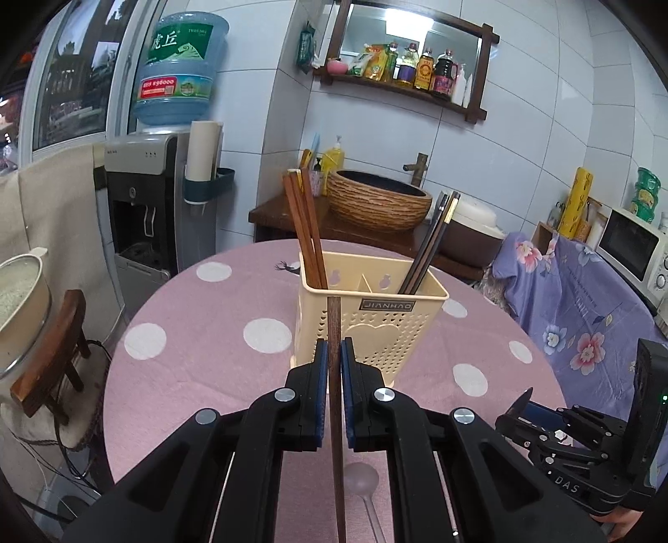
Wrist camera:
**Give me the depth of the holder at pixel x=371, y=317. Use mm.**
Maybe 225 mm.

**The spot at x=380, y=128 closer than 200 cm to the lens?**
Yes

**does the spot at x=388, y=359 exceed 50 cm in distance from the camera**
No

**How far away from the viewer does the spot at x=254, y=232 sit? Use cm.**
Roughly 87.3 cm.

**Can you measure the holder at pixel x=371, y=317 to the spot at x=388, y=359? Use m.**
0.077 m

